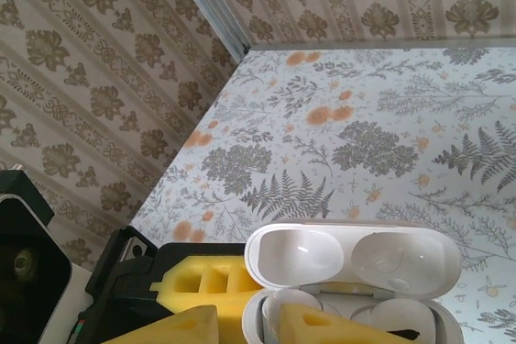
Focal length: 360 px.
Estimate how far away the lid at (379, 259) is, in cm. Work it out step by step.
Physical size ≈ 6.0 cm
Endpoints: (245, 251), (460, 265)
Apparent size = √((460 - 245)² + (265 - 251)²) = 215 px
Depth = focal length × physical size / apparent size = 360 × 6.0 / 215 = 10.0 cm
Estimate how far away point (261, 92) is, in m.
0.719
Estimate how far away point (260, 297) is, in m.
0.110
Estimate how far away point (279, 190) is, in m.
0.562
